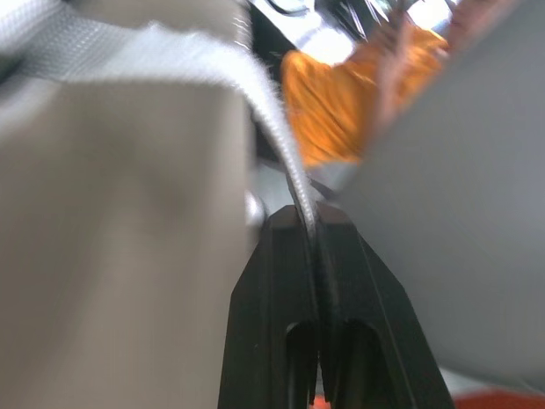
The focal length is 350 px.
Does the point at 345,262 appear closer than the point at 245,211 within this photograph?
Yes

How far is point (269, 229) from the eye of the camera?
0.249ft

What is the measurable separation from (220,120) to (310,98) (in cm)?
74.9

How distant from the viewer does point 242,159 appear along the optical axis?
0.21 meters

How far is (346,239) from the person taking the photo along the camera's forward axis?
7.3 cm

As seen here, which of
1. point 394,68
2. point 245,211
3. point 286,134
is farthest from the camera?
point 394,68

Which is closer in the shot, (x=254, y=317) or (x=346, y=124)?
(x=254, y=317)

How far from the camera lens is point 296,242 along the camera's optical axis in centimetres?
7.2

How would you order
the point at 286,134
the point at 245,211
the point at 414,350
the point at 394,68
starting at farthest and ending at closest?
the point at 394,68, the point at 245,211, the point at 286,134, the point at 414,350

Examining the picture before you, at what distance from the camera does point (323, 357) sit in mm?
66

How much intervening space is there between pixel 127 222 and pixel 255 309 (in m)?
0.10

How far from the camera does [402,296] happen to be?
6.4 cm

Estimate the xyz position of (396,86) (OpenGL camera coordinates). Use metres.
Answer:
(0.329, 0.312, -0.909)

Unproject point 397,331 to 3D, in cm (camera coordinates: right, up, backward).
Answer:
(2.1, -2.1, -5.8)

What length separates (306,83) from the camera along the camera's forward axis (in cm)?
91.7

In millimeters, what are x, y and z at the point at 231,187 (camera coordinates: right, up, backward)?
(-23, 10, -196)

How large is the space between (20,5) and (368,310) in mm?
94

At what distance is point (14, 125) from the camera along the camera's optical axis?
0.13 meters

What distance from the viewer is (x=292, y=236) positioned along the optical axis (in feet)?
0.24

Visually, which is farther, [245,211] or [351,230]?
[245,211]

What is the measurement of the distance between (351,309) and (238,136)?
17.5 centimetres

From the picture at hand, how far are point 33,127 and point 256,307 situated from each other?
122mm

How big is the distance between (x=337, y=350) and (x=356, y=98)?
3.101ft
